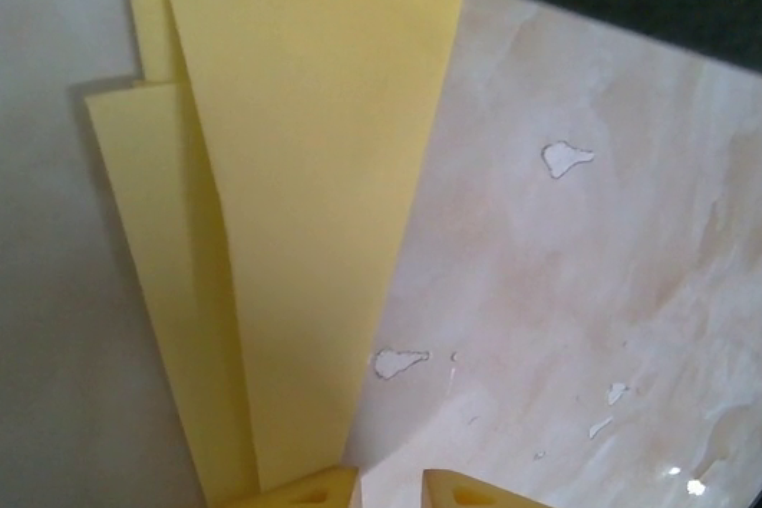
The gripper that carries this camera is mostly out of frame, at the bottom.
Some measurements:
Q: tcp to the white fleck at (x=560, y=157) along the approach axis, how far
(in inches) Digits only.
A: 1.6
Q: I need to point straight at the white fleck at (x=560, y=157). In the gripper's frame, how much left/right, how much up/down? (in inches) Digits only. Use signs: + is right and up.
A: 1.3, 1.8
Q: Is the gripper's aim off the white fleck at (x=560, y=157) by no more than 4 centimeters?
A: no
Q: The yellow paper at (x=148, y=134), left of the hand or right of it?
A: left
